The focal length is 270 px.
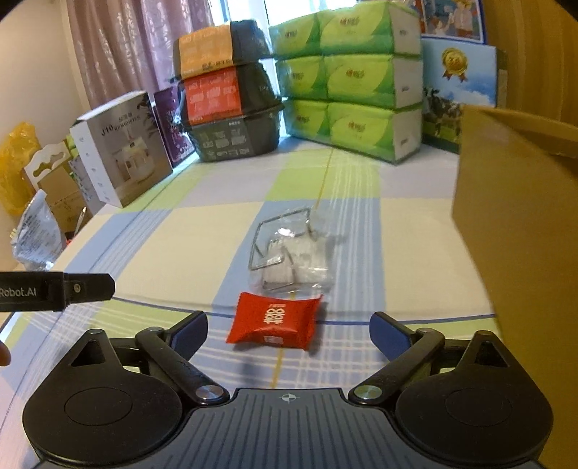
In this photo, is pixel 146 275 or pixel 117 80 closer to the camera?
pixel 146 275

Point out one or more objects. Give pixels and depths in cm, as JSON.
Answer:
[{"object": "white humidifier carton", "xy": [123, 148], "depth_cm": 38.3}, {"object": "table", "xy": [174, 230], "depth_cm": 33.4}]

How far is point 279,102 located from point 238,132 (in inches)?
3.72

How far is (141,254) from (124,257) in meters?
0.029

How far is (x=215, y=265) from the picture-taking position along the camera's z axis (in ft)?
0.881

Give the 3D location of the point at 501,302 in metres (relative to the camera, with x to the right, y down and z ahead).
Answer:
(0.161, 0.040, 0.155)

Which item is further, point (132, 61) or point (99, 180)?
point (132, 61)

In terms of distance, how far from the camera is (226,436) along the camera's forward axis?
4.3 centimetres

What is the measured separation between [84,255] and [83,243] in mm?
43

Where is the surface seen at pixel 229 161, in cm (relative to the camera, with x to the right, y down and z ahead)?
(-10.9, -16.5, 48.3)

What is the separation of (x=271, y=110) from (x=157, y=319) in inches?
14.72

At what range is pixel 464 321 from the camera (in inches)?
6.74

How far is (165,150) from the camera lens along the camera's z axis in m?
0.466

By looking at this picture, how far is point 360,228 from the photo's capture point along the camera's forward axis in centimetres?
27.5

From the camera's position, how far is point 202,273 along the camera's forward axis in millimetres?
263

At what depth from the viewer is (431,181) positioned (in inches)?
12.77

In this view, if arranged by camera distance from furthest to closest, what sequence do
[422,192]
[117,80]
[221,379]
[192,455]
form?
[117,80] → [422,192] → [221,379] → [192,455]

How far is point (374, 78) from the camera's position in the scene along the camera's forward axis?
30.9cm
